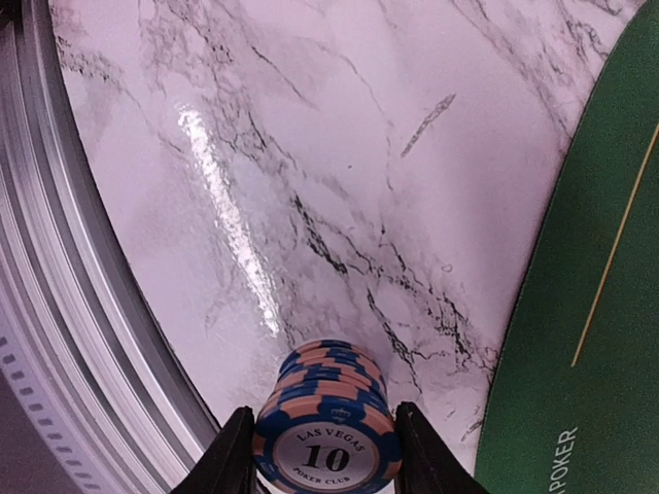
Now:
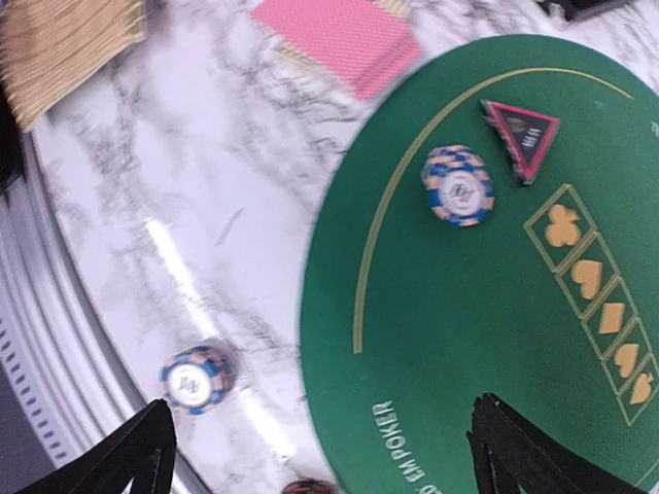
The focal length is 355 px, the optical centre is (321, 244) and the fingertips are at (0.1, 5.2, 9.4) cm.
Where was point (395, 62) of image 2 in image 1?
out of view
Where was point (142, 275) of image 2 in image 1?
[228, 194]
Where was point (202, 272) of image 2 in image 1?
[359, 203]
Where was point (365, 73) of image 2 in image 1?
out of view
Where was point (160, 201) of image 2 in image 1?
[282, 51]
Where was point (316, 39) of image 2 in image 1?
out of view
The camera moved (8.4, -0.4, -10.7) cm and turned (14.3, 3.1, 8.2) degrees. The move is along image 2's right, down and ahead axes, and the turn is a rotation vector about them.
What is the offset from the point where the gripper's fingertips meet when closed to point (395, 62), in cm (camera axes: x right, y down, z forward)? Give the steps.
In image 1: out of view, so can't triangulate
Estimated depth ≈ 20.3 cm
Right of the camera ≈ 4.8 cm
Down from the camera ≈ -11.6 cm
From the fingertips = (right, down, depth) - fingertips = (4.8, -11.6, 20.3) - (0.1, 5.2, 9.4) = (4.7, -16.8, 10.9) cm
Is that point where the fingertips would close? no
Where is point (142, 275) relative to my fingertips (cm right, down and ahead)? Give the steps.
In image 1: (228, 194)
Lens distortion: too large to triangulate
Estimated depth ≈ 22.3 cm
Right of the camera ≈ -12.3 cm
Down from the camera ≈ 2.1 cm
From the fingertips = (right, down, depth) - fingertips = (-12.3, 2.1, 22.3) - (0.1, 5.2, 9.4) = (-12.4, -3.1, 12.9) cm
Is that point where the fingertips would close? no
